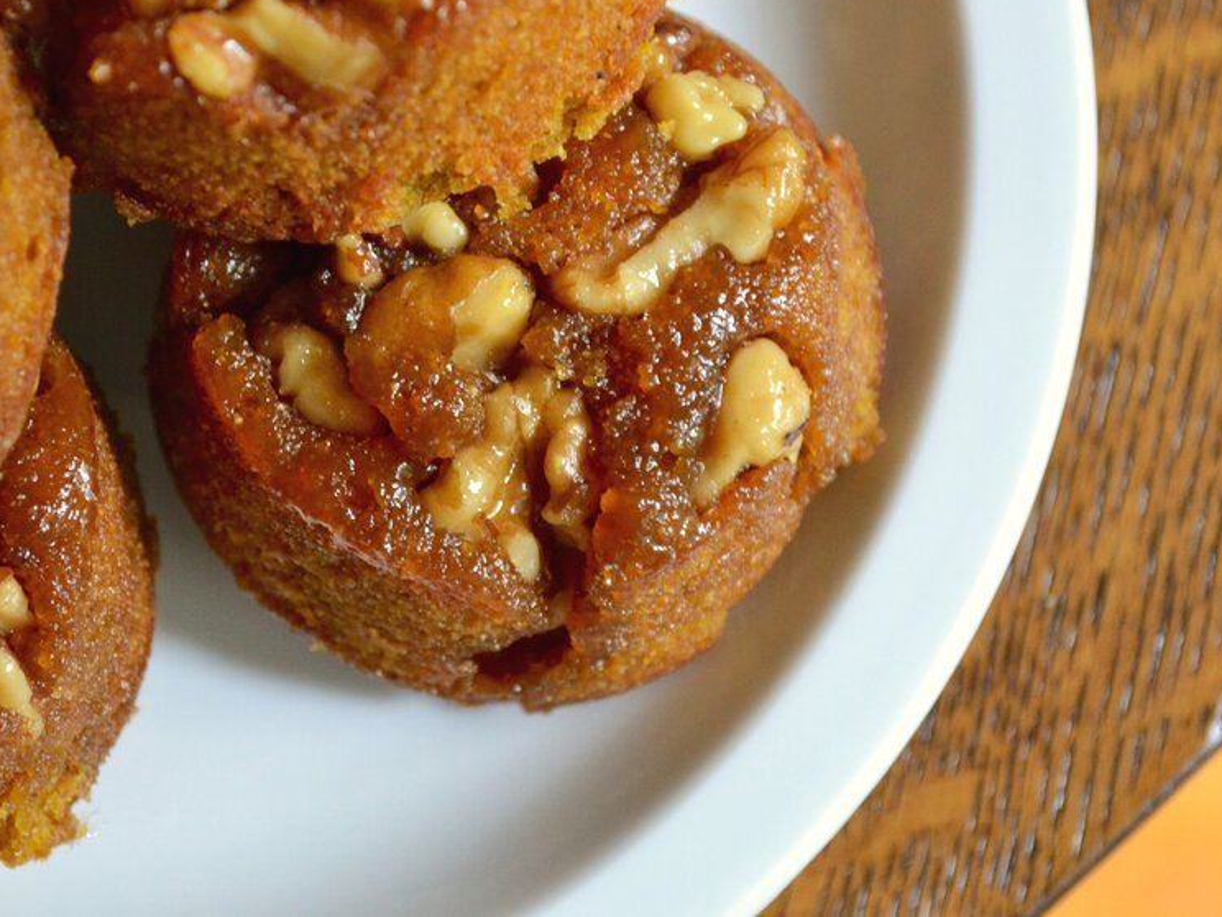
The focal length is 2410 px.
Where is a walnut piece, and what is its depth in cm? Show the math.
Location: (697, 230)
Endpoints: (575, 309), (805, 161)
Apparent size = √((805 − 575)² + (309 − 161)²) = 274 px
Physical size ≈ 2.6 cm
Distance from the camera = focal length × physical size / apparent size = 2410 × 2.6 / 274 = 22.9 cm
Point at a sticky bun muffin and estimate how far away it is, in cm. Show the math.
Location: (541, 396)
Endpoints: (215, 549), (871, 239)
Apparent size = √((871 − 215)² + (549 − 239)²) = 726 px
Physical size ≈ 6.8 cm
Distance from the camera = focal length × physical size / apparent size = 2410 × 6.8 / 726 = 22.6 cm
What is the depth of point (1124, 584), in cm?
27.3
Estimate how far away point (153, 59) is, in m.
0.196
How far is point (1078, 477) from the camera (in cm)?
27.4
